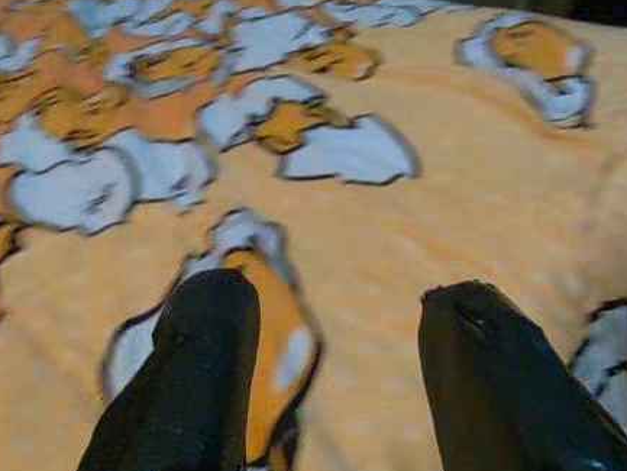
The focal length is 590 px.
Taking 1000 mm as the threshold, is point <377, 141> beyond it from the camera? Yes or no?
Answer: no
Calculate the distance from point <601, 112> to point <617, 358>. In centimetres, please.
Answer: 25.5 cm
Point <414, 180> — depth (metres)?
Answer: 0.488 m
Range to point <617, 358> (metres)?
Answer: 0.414 m
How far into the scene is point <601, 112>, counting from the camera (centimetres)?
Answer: 56.3 cm
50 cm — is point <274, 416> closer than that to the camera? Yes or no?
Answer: yes
